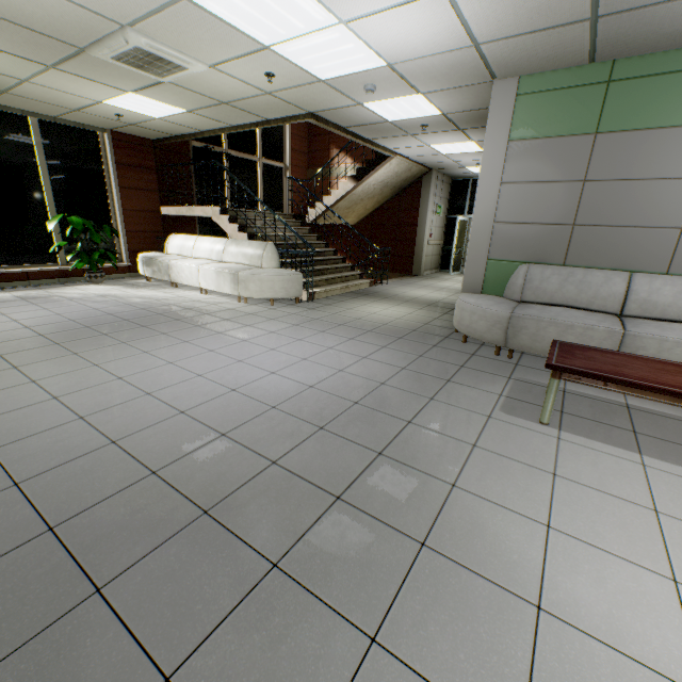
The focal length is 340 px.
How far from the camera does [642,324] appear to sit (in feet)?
11.8

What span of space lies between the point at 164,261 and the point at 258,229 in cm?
219

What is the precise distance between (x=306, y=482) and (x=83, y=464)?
1.38 m

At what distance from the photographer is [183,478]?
2.01 meters

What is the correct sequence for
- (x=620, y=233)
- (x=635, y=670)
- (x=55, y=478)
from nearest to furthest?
(x=635, y=670) < (x=55, y=478) < (x=620, y=233)

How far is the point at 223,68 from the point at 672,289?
5.91 metres

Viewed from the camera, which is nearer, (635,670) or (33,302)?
(635,670)

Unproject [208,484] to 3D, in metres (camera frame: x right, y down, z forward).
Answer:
(-0.77, 0.83, 1.98)

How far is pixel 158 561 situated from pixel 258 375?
2001 millimetres

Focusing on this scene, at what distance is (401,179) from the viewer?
33.8 ft

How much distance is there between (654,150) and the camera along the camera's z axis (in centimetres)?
369

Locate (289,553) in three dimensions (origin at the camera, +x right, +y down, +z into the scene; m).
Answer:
(-0.24, 0.99, 1.58)

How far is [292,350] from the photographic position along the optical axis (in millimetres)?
4160

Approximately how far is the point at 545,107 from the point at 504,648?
17.1 feet

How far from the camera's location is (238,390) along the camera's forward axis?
3096 millimetres

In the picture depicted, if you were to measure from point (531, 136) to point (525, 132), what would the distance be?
3.5 inches

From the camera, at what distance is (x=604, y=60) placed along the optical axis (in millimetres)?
3691

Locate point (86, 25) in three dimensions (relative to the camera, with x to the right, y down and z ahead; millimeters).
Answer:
(-2601, -3234, 3490)

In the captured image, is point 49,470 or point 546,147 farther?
point 546,147

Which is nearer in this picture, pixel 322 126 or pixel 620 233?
pixel 620 233

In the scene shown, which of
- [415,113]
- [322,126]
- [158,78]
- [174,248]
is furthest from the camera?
[174,248]

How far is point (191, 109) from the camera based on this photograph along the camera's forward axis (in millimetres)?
5980

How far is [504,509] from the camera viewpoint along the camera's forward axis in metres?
1.89
